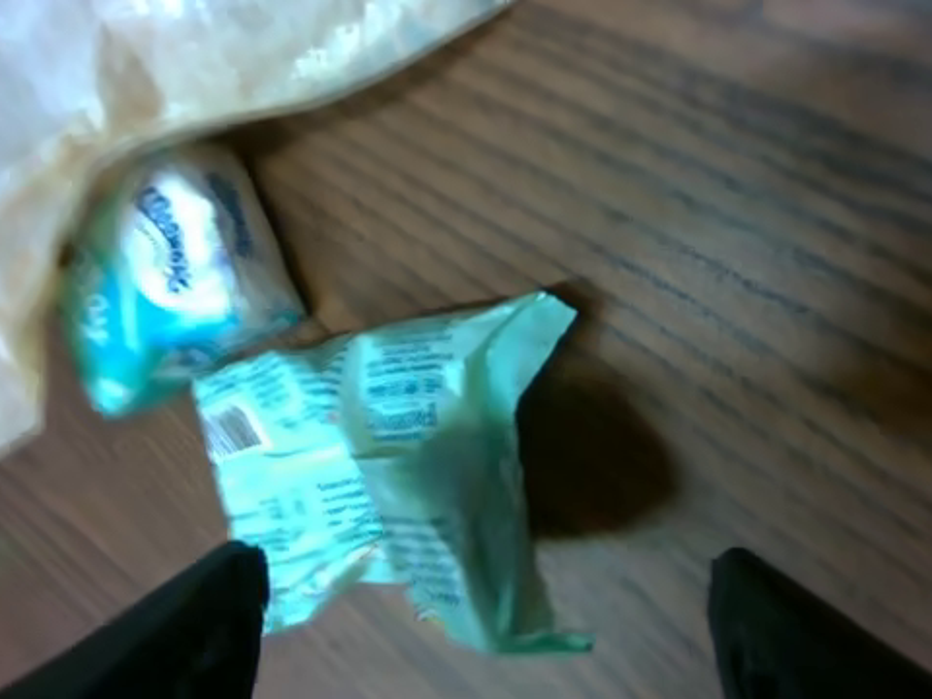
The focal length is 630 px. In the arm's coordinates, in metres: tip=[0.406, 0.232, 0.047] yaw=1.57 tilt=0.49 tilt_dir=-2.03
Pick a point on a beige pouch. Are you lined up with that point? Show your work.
Beige pouch: pixel (2, 232)
Going straight down, the gripper lands at: (605, 456)
Offset right in the image ~ -0.137 m
Offset up in the image ~ 0.048 m
Image right, in the arm's axes = (cos(yaw), sin(yaw)) = (cos(1.57), sin(1.57)) = (0.001, 1.000)
Image up, in the arm's axes = (-sin(yaw), cos(yaw)) = (-1.000, 0.001)
Move = offset right * image right + offset up * image up = -0.137 * (0.001, 1.000) + 0.048 * (-1.000, 0.001) = (-0.048, -0.137) m
Goal = tip + move = (0.406, 0.232) + (-0.048, -0.137) = (0.358, 0.095) m
Length of the move = sqrt((-0.048)**2 + (-0.137)**2) = 0.145 m
Lined up (within 0.02 m)? 0.145 >= 0.02, so no
